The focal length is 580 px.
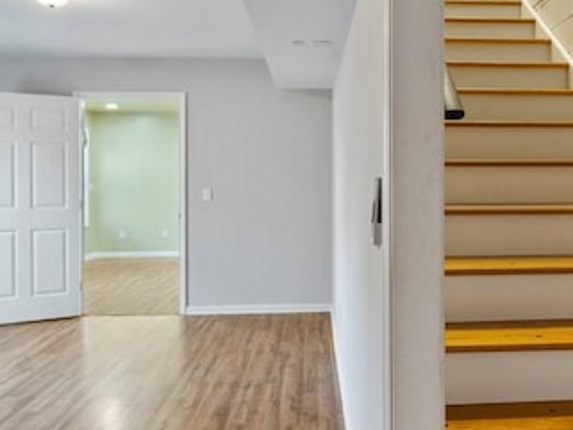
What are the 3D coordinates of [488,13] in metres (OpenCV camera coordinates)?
(1.24, -1.24, 3.42)

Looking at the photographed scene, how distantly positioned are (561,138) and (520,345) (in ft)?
3.88

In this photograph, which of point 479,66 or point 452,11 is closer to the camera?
point 479,66

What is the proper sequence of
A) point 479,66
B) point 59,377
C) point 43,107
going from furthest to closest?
point 43,107
point 59,377
point 479,66

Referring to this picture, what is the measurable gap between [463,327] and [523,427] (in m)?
0.38

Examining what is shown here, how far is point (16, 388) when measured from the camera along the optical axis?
12.3ft

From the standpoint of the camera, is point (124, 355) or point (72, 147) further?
point (72, 147)

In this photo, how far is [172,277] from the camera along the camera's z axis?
313 inches

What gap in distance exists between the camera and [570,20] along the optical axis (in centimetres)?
276

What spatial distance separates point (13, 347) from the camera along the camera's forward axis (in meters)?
4.74

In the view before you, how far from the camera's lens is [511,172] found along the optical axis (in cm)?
219

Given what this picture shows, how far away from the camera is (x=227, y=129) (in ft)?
18.5

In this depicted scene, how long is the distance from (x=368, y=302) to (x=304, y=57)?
2521 millimetres

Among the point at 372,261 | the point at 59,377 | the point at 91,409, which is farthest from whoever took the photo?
the point at 59,377

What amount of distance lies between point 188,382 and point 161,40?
279cm

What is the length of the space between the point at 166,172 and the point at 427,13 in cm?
909

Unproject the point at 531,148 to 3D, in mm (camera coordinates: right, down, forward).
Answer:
(1041, -280, 2352)

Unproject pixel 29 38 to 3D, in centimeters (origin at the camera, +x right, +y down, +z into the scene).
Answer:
(-205, -144, 503)

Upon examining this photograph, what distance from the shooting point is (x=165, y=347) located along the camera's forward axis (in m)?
4.58

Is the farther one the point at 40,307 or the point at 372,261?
the point at 40,307

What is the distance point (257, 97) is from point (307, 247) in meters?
1.50

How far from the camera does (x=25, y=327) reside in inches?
211

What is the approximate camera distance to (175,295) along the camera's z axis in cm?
670
